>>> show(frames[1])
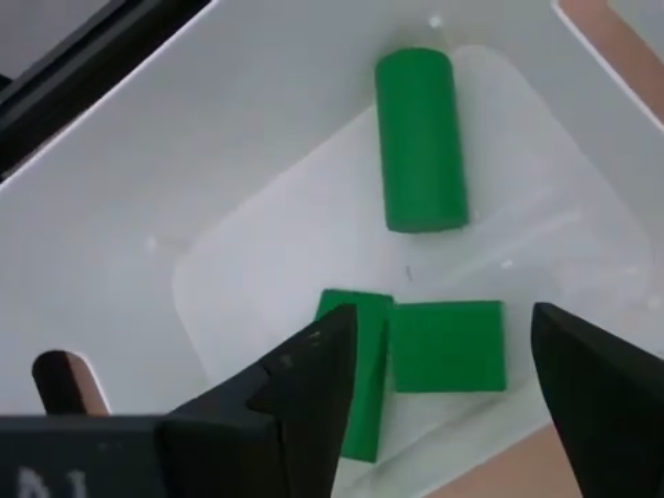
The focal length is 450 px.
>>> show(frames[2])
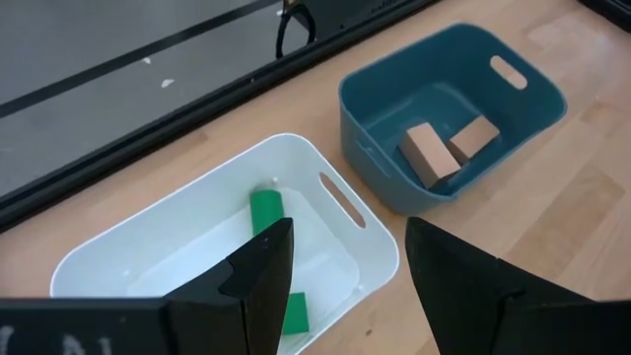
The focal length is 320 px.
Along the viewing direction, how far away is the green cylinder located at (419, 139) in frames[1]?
~15.6 cm.

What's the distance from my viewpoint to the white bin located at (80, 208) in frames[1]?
~14.1 cm.

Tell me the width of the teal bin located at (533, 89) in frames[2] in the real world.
~21.1 cm.

